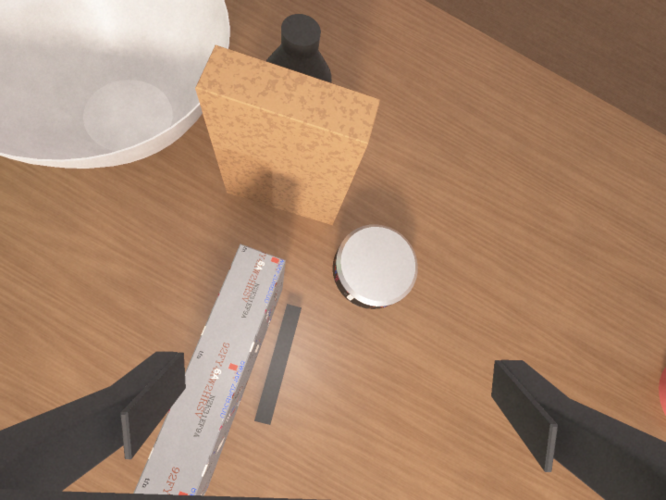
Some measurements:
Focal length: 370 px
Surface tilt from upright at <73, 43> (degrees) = 37°
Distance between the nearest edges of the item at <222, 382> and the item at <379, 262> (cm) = 5.5 cm
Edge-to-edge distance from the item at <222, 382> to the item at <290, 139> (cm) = 8.2 cm
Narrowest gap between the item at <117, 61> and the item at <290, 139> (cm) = 0.8 cm
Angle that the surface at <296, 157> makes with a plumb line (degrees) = 0°
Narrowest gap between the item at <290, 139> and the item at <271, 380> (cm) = 9.8 cm
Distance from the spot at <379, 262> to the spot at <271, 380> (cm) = 15.5 cm
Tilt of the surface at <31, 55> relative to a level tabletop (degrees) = 54°
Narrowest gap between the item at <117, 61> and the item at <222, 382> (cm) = 10.6 cm
